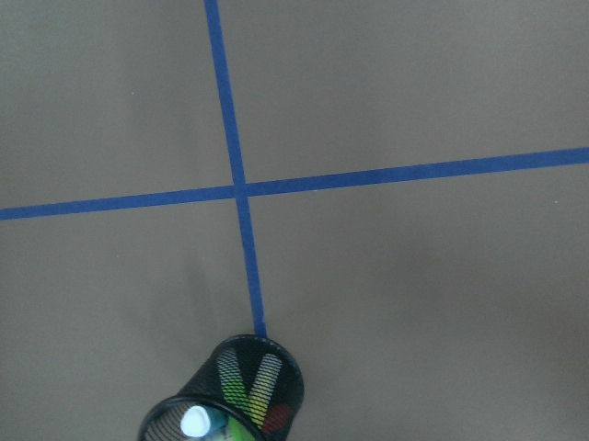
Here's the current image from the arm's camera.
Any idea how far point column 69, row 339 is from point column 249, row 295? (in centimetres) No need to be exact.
18 cm

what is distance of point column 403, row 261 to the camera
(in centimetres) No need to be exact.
31 cm

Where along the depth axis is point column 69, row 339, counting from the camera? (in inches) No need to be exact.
15 in

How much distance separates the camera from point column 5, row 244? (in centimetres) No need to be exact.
39 cm

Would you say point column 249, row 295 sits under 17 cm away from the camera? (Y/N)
N

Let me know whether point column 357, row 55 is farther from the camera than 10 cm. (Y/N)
Y

